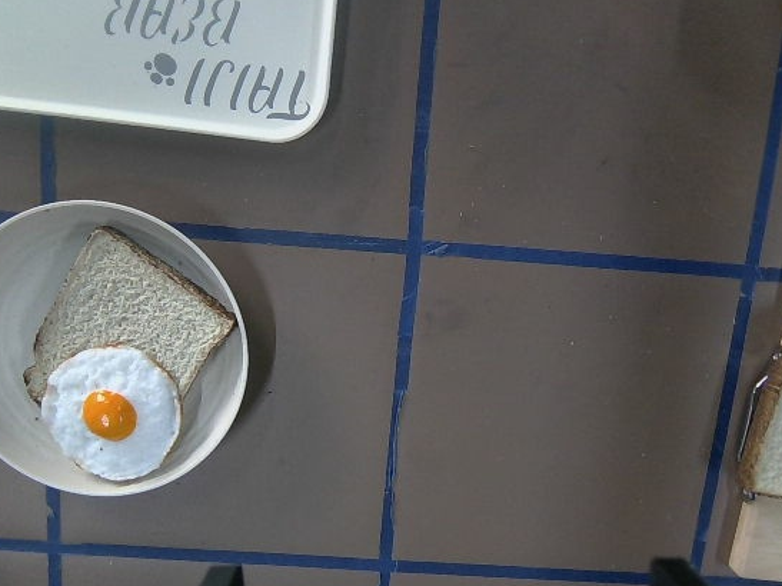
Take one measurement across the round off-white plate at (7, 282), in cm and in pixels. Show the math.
Real size ≈ 19.8 cm
Edge pixels: (29, 476), (158, 219)
Apparent size = √((158 − 29)² + (476 − 219)²) = 288 px
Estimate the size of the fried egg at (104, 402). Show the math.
Real size ≈ 9.1 cm
Edge pixels: (63, 361), (162, 459)
Apparent size = √((162 − 63)² + (459 − 361)²) = 139 px
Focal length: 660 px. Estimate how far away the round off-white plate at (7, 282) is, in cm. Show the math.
Depth = focal length × real size ÷ apparent size = 660 × 19.8 ÷ 288 = 45.4 cm
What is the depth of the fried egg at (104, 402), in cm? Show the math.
Depth = focal length × real size ÷ apparent size = 660 × 9.1 ÷ 139 = 43.2 cm
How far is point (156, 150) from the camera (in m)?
0.438
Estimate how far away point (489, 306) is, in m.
0.464
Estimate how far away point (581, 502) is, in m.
0.495
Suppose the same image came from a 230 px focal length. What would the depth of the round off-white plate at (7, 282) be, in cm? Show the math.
Depth = focal length × real size ÷ apparent size = 230 × 19.8 ÷ 288 = 15.8 cm
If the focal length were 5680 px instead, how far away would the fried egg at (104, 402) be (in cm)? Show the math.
Depth = focal length × real size ÷ apparent size = 5680 × 9.1 ÷ 139 = 371.9 cm
